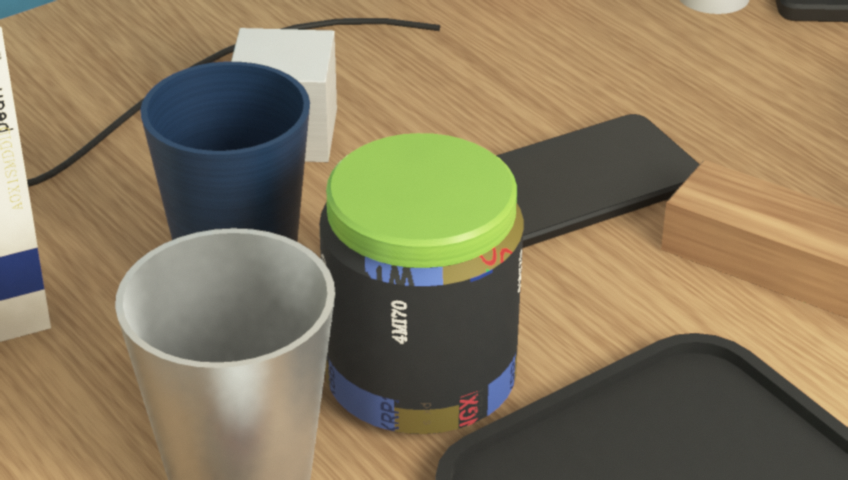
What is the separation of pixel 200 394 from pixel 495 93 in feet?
1.249

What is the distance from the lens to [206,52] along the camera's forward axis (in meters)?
1.049

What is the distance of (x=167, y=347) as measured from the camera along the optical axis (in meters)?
0.751

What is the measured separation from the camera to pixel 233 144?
2.839 feet

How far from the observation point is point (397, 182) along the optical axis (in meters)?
0.756

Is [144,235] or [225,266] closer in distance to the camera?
[225,266]

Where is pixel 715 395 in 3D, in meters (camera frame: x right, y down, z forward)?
(0.134, 0.071, 0.809)

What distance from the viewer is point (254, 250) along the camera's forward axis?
745 mm

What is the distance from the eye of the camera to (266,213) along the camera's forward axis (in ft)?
2.679

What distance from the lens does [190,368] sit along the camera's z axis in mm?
677

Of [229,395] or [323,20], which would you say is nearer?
[229,395]

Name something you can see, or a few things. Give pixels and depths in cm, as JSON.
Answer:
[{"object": "jar", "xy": [422, 282], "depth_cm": 73.2}]

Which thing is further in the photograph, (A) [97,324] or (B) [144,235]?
(B) [144,235]

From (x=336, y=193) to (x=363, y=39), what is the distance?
12.90 inches

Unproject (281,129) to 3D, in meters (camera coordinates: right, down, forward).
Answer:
(-0.069, -0.053, 0.851)

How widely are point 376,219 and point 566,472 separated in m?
0.141

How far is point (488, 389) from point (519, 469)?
3.8 centimetres

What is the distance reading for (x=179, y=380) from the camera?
0.684m
